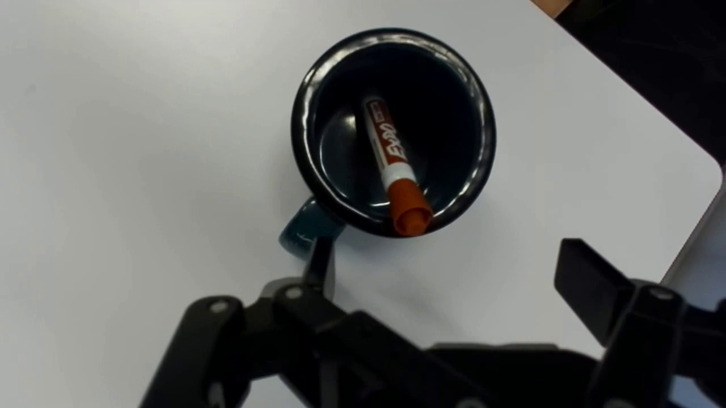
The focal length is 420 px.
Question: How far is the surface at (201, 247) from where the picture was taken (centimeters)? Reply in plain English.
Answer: It's roughly 28.0cm from the lens.

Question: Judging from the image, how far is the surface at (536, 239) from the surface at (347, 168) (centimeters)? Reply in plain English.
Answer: Estimated: 15.2cm.

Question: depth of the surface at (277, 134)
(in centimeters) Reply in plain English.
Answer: Close to 28.6cm.

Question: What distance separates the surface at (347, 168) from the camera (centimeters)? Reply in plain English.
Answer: Around 28.5cm.

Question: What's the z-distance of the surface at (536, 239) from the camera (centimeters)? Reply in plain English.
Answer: 31.4cm.

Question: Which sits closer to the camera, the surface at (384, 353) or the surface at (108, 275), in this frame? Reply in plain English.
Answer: the surface at (384, 353)

